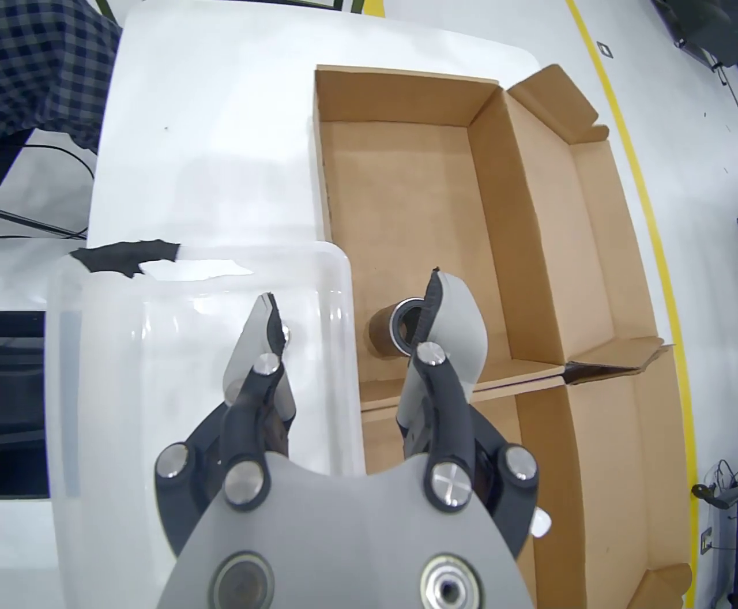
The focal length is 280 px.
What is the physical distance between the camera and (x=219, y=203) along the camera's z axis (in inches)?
11.24

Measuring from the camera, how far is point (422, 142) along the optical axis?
1.101 ft

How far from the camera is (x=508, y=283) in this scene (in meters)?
0.31

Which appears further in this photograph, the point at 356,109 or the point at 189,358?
the point at 356,109

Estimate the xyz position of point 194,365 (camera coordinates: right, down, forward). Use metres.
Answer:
(-0.158, 0.067, 0.258)

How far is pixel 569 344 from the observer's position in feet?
0.85

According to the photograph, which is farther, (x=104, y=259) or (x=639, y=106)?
(x=639, y=106)

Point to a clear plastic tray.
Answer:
[143, 368]

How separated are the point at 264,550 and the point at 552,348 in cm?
30.0

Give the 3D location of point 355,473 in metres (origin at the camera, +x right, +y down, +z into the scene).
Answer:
(-0.003, 0.118, 0.179)

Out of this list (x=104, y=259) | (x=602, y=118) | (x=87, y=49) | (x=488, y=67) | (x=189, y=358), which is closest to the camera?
(x=104, y=259)

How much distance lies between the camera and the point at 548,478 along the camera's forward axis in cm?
27.3

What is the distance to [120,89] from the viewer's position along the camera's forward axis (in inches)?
11.13

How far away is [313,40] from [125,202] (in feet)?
0.99

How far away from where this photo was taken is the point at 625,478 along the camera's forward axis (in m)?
0.29

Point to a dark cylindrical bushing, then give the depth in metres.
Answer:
[388,334], 0.228 metres

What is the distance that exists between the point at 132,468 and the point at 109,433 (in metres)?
0.04

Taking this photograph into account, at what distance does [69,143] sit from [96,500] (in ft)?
3.56

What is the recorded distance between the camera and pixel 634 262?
0.36 m
